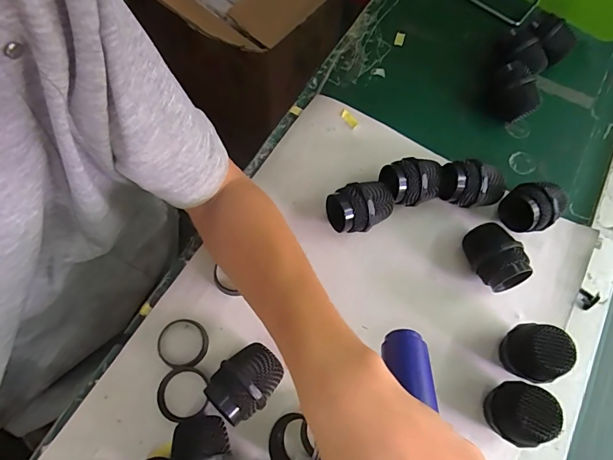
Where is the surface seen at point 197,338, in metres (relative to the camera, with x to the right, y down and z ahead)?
(-0.101, 0.100, 0.373)

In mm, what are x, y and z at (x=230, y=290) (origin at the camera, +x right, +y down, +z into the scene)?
(-72, 58, 386)

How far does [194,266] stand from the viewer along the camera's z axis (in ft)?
1.318

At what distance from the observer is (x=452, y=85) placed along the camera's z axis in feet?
1.608

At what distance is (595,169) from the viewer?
457mm

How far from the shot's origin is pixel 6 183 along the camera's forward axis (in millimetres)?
274

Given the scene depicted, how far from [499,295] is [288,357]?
0.260m

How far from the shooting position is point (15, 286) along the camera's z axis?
33.6 centimetres

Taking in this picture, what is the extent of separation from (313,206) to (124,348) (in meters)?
0.225

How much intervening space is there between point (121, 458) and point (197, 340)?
0.108 meters

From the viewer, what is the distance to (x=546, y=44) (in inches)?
18.80

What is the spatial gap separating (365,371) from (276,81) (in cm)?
81.2

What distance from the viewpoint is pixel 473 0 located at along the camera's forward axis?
562 millimetres

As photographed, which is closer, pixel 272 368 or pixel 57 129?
pixel 57 129

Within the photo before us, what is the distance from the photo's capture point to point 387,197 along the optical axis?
398 millimetres

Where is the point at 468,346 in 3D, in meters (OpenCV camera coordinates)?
(0.152, 0.110, 0.379)

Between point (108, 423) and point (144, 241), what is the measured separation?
212 millimetres

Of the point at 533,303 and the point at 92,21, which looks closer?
the point at 92,21

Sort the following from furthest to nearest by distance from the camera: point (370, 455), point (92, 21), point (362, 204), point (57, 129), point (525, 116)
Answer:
point (525, 116) → point (362, 204) → point (57, 129) → point (92, 21) → point (370, 455)

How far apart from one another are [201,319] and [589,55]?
0.587 meters

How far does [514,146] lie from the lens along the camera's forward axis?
0.467 m

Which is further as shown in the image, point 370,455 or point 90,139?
point 90,139

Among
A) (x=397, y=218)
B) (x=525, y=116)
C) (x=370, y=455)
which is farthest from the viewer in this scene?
(x=525, y=116)
